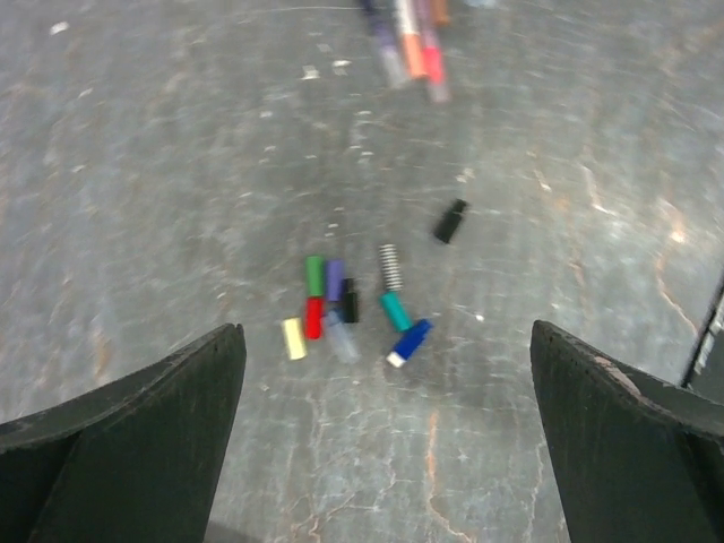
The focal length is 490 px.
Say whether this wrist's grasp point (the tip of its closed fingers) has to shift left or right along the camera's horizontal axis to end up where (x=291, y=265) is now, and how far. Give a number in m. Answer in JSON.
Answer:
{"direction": "left", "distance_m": 0.061}

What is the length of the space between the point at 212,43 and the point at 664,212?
0.37 metres

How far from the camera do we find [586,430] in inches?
4.02

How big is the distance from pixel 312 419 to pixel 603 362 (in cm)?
30.7

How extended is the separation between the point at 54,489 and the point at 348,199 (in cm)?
32.2

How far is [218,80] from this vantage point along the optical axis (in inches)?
15.18

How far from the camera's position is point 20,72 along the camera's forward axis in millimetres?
401

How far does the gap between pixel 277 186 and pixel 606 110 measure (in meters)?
0.26

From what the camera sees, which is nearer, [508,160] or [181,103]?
[508,160]

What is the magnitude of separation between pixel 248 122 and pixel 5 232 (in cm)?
21.4

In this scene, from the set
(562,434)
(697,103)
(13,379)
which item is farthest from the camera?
(13,379)

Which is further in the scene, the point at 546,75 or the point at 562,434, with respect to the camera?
the point at 546,75

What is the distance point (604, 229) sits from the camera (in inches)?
14.12

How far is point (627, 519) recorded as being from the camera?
8.4 centimetres

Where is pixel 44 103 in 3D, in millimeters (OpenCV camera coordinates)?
(-250, -133, 399)

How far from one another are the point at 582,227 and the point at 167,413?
1.106 ft

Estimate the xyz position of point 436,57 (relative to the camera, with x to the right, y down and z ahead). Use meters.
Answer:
(0.056, -0.162, 0.366)

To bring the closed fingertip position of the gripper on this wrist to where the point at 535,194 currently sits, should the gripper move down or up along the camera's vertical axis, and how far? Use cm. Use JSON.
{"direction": "up", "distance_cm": 7.8}

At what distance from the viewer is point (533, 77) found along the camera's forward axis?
36.3 cm

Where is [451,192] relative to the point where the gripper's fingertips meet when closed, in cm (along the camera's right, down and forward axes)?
(6.1, -7.9, 22.0)

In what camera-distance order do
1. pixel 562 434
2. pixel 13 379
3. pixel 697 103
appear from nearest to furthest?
1. pixel 562 434
2. pixel 697 103
3. pixel 13 379

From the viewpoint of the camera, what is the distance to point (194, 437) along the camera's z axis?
11.2cm

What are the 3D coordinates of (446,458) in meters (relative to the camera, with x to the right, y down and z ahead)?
(0.065, 0.144, 0.372)

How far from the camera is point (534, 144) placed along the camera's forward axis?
36.3cm

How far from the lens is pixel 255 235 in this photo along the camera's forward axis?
15.13 inches

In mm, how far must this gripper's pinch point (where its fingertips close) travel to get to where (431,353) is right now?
232

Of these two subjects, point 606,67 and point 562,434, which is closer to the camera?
point 562,434
